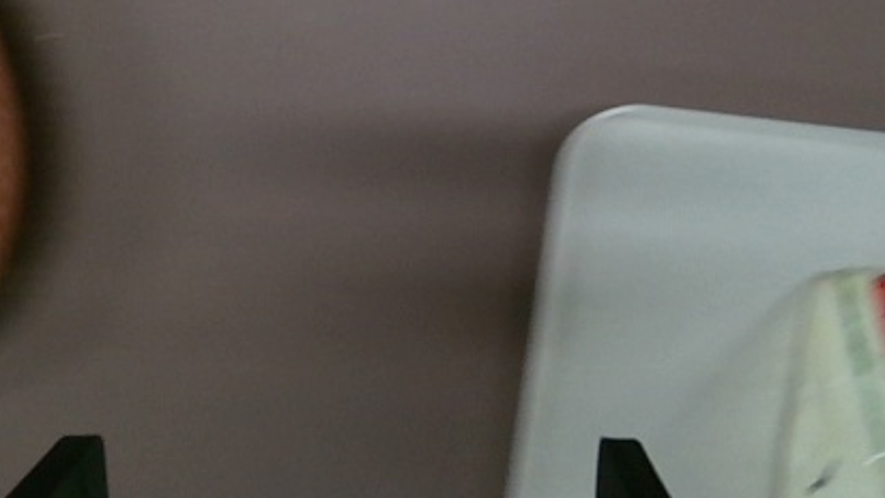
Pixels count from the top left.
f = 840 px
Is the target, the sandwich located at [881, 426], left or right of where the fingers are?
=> right
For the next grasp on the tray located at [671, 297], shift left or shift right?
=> right
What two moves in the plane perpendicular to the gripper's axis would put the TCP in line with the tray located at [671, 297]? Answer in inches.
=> 5.6 in right, then 2.0 in down
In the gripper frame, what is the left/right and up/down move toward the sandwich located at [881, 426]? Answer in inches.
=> 9.7 in right, then 4.4 in down
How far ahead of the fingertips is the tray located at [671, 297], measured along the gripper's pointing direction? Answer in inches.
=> roughly 10.2 in
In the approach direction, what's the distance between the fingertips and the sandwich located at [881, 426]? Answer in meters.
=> roughly 0.237 m
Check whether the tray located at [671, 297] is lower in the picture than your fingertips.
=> no
